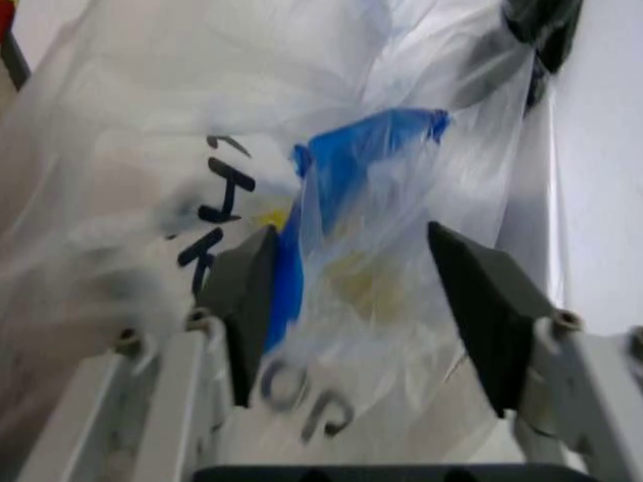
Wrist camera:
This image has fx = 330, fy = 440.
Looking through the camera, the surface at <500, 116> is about 28.3 cm away.
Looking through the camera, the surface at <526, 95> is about 27.6 cm away.
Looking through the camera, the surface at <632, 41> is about 25.6 cm away.
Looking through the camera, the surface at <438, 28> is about 30.4 cm away.
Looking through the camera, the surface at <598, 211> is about 26.8 cm away.
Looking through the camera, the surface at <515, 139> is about 28.1 cm away.
